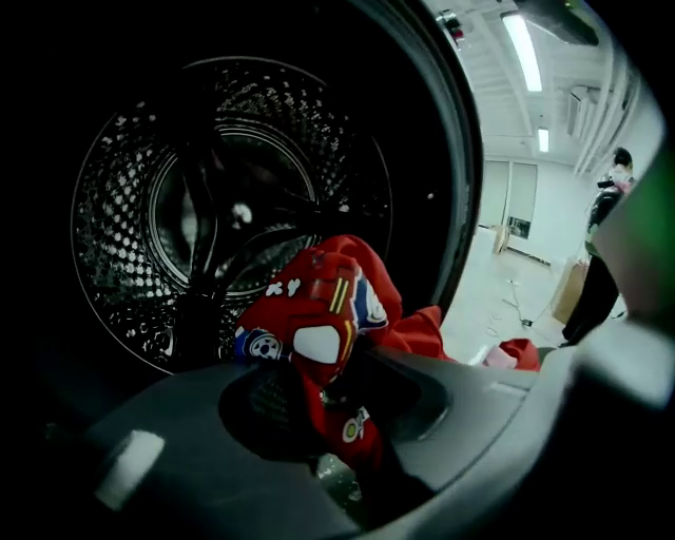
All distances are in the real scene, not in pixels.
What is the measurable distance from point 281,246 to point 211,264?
221 mm

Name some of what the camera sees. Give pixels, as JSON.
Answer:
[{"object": "washing machine drum", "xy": [159, 212]}, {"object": "red garment", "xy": [317, 317]}]

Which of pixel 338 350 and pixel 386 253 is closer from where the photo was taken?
pixel 338 350

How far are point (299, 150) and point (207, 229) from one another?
33.9 centimetres

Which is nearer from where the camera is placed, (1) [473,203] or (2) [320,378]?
(2) [320,378]

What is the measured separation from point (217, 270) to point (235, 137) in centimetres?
37.0

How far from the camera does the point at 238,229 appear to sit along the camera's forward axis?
0.42 metres

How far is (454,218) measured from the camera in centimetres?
14.3

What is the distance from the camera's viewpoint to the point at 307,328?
2.88 inches

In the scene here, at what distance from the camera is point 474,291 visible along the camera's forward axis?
55.93 inches

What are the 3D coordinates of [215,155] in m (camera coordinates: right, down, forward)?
(-0.293, -0.278, 0.293)

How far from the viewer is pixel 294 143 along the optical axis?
381 mm

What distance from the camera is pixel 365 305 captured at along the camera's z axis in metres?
0.08

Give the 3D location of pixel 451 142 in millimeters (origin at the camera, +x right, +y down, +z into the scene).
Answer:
(103, -108, 98)

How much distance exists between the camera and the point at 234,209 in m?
0.40

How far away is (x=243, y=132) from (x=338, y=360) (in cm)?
52.9

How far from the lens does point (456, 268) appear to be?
19.8 centimetres

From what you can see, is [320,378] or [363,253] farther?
[363,253]
